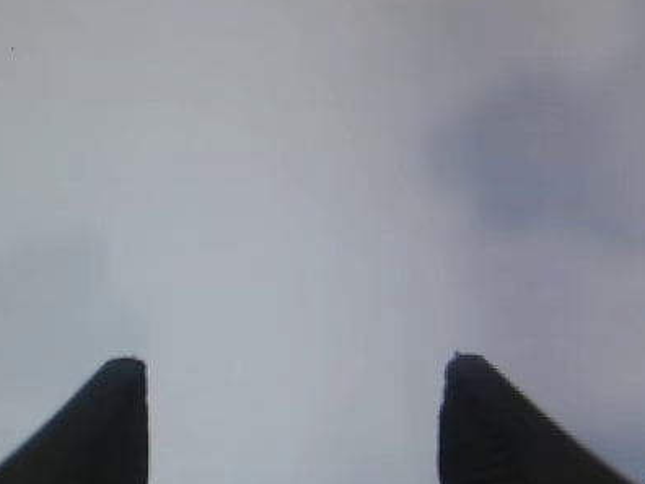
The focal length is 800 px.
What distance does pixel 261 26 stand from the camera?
1.217 feet

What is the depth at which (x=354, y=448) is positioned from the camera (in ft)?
1.121

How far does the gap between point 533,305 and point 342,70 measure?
133 millimetres

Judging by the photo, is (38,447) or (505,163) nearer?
(38,447)

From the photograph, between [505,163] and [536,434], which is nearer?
[536,434]

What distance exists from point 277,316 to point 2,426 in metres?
0.131

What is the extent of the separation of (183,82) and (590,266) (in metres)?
0.198

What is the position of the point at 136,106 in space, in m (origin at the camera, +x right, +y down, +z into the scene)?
(-0.088, -0.063, 0.370)

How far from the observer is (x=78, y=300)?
0.359 metres

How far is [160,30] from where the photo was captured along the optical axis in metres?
0.374

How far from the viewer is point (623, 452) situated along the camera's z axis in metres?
0.335

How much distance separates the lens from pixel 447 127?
1.174 feet

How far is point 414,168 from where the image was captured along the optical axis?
35.6cm

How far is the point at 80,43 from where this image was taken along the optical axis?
376mm

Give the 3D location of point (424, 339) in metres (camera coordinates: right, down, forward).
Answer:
(0.043, 0.041, 0.346)

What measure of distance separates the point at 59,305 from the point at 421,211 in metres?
0.168

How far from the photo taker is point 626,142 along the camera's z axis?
352 mm

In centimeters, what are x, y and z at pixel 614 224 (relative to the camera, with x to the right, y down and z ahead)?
(12.3, -0.8, 34.7)

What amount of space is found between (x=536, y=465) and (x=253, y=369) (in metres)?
0.267

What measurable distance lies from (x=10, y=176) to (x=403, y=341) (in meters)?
0.196
